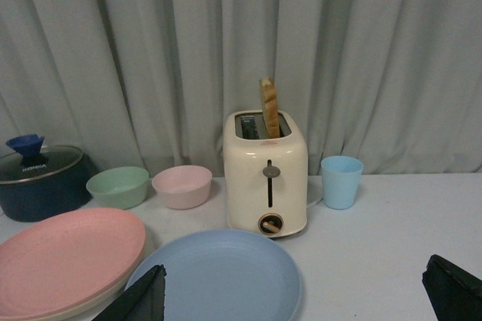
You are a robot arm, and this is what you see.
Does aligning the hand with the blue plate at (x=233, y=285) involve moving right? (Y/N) N
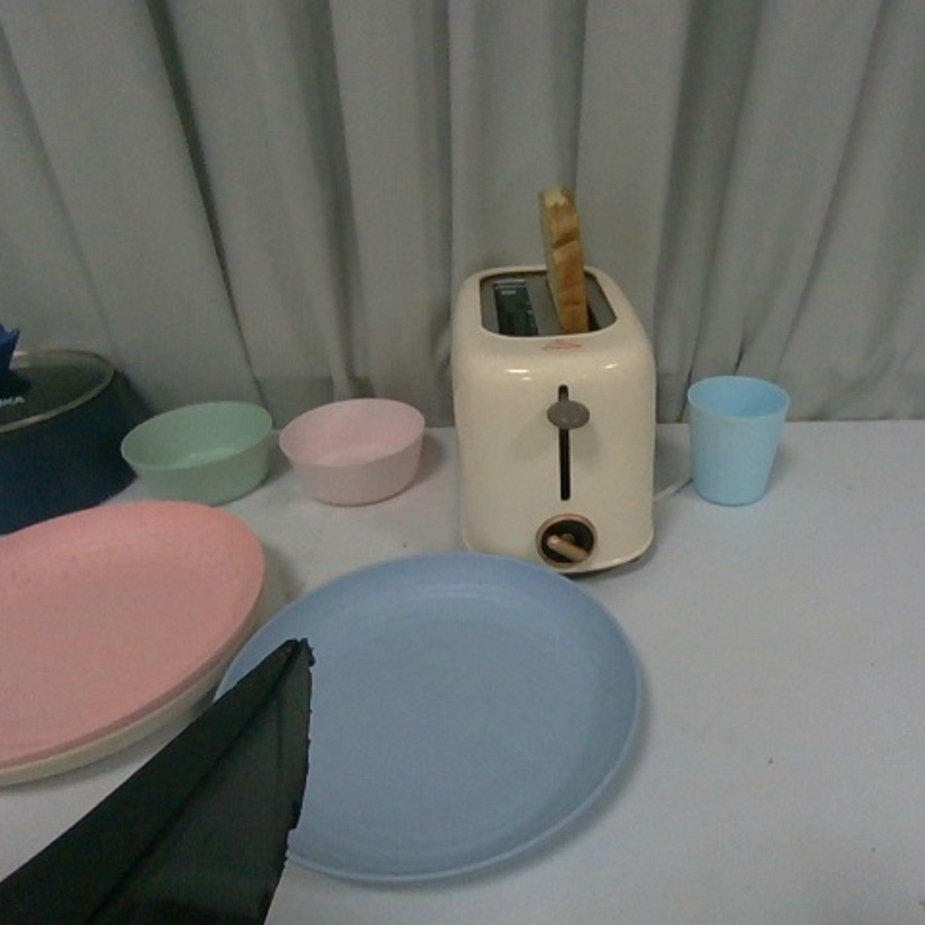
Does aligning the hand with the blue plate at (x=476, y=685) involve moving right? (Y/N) N
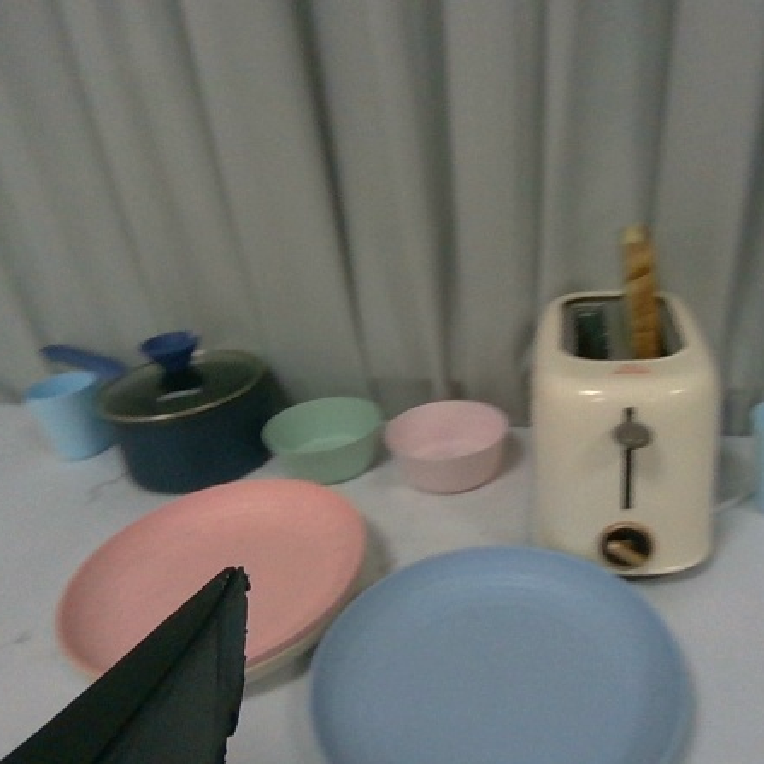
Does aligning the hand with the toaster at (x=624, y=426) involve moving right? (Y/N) Y
